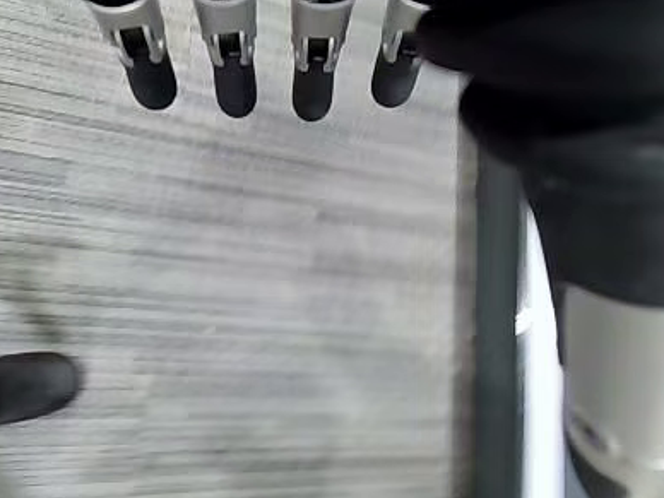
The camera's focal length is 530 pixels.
Which of these is closer to the viewer: point 33,180 or point 320,372?
point 33,180
Range to point 370,483? Answer in cm.
76.1
Please tell me the depth of point 194,199 as seen from the camera. Answer in cm.
65.9
Quick check: how far is point 320,372 from point 156,12? Answer in cm.
63.5
Quick one: depth of point 38,293? Answer in cm.
57.4
Report the point-to-point distance between point 370,483 and point 76,38. Answer in cm.
68.6
